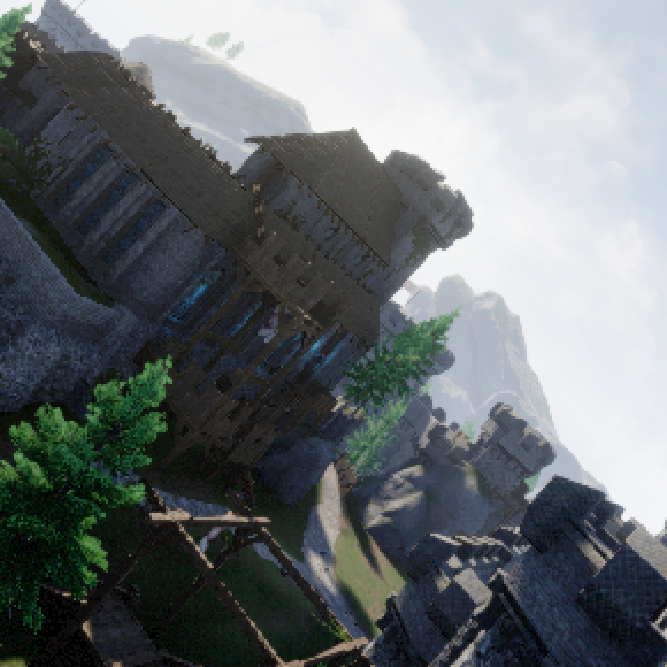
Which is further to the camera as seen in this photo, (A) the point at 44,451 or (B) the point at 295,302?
(B) the point at 295,302

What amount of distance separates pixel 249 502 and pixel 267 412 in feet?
24.7

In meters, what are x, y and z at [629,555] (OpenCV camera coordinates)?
(6.79, 4.96, 16.68)

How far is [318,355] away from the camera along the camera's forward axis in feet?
193

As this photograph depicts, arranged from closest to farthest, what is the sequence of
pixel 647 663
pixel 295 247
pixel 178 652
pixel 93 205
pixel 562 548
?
pixel 647 663, pixel 562 548, pixel 178 652, pixel 93 205, pixel 295 247

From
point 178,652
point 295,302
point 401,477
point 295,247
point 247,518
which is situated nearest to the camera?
point 247,518

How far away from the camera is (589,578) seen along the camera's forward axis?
58.7 feet

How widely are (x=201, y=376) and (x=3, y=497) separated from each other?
19.1 meters

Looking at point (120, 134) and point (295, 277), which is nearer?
point (295, 277)

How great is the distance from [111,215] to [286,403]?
63.5 ft

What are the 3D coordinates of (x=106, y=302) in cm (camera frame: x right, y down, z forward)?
(-1169, -191, 4039)

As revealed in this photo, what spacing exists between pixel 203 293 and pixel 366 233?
1736 centimetres

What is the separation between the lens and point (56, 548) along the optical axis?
2344 centimetres

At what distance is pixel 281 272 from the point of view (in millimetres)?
40447

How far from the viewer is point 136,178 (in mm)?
43851

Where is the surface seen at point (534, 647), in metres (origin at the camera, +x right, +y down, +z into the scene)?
(4.96, 7.46, 18.16)

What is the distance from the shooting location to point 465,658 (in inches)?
799

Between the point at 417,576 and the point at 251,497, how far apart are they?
23197 mm

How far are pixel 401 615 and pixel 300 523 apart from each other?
2931 centimetres

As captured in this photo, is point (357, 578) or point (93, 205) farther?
point (357, 578)

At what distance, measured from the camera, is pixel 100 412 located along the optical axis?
74.3 feet

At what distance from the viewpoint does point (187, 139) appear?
45021 millimetres

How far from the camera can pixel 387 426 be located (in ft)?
251
